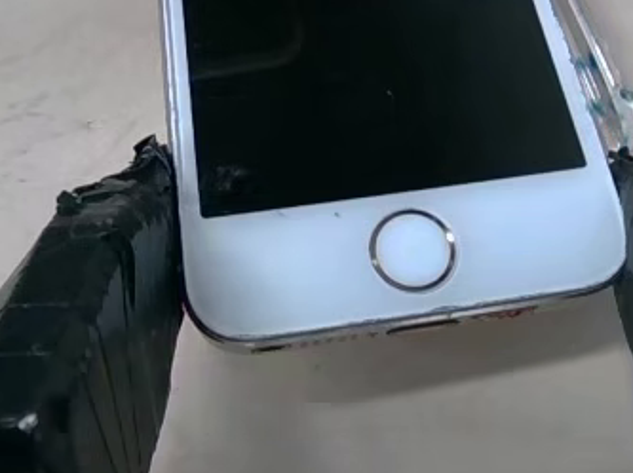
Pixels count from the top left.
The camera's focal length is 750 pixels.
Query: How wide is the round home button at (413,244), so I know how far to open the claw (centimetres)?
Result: about 1.1 cm
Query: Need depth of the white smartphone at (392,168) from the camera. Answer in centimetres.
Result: about 9.8 cm
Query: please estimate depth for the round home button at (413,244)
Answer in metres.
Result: about 0.094 m
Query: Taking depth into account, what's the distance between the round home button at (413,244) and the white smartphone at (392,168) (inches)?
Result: about 0.4 in
